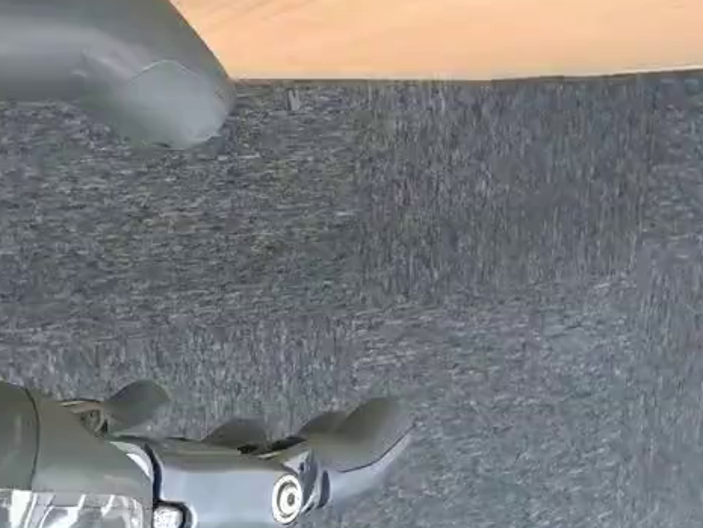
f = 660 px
From the lens, pixel (424,385) is about 1.05 m away.
When pixel (389,309) and pixel (613,445) are compared by camera distance, the farther is pixel (613,445).
Pixel (532,285) appears at a camera distance of 1.10 m.
Ranking pixel (546,365) and pixel (212,188) by depth, the farther comes out as pixel (546,365).
The real-world distance between pixel (546,365) and pixel (389,309) is approximately 0.33 m.
Pixel (534,522) sits 1.23 m from the camera.
